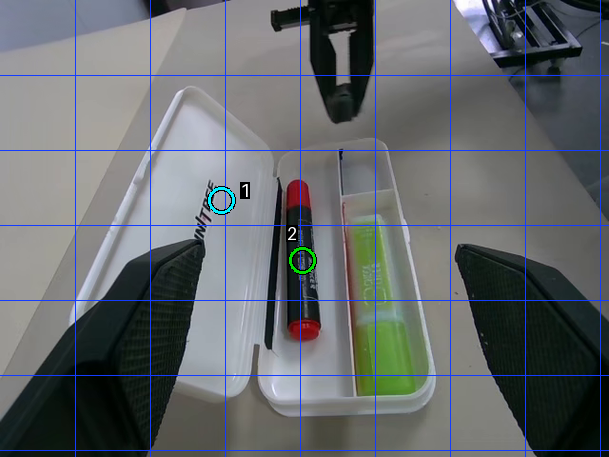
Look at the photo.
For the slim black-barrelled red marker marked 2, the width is 18 mm.
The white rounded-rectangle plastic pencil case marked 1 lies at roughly 250 mm from the camera.
